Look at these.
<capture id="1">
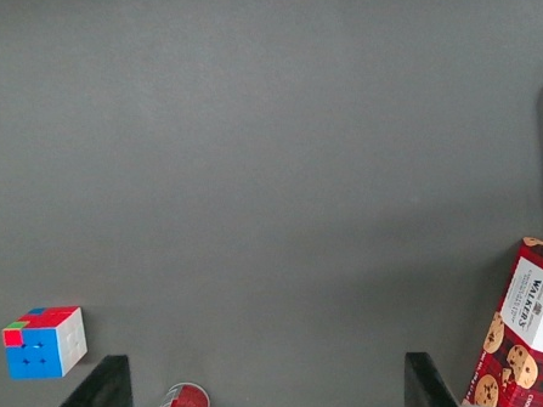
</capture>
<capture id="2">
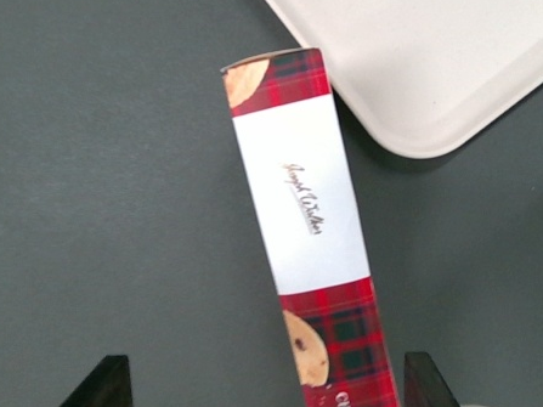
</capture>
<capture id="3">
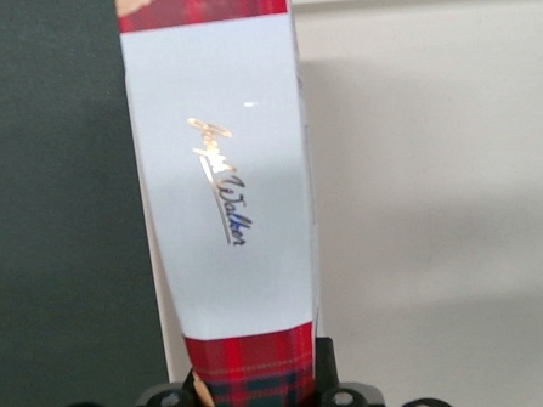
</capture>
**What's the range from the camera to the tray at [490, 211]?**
25.5 cm

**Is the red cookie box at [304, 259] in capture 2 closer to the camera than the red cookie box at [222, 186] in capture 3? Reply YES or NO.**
NO

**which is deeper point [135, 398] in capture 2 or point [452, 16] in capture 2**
point [135, 398] in capture 2

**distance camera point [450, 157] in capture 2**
25.2 cm

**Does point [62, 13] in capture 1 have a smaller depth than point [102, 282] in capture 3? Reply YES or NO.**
NO

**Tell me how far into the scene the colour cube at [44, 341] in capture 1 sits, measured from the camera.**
47.3 cm

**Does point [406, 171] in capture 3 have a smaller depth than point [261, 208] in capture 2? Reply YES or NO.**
NO

